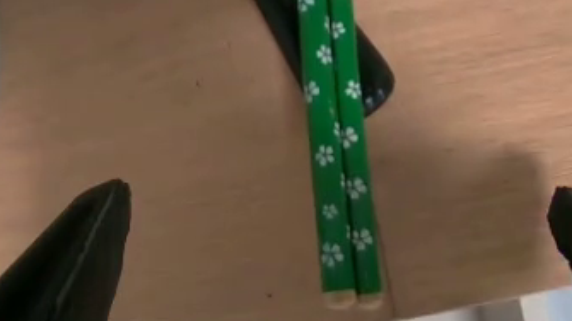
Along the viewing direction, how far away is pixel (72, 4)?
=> about 17.8 cm
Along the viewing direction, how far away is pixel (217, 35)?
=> about 17.2 cm
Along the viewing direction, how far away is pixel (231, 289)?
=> about 15.6 cm
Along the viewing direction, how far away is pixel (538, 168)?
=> about 15.1 cm
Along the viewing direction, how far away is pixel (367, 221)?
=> about 13.9 cm
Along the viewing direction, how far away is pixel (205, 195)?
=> about 16.1 cm
